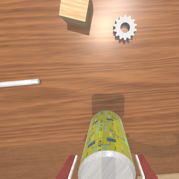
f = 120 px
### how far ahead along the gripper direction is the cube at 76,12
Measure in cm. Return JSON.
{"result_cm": 6.9}

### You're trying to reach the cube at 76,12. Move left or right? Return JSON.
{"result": "left"}

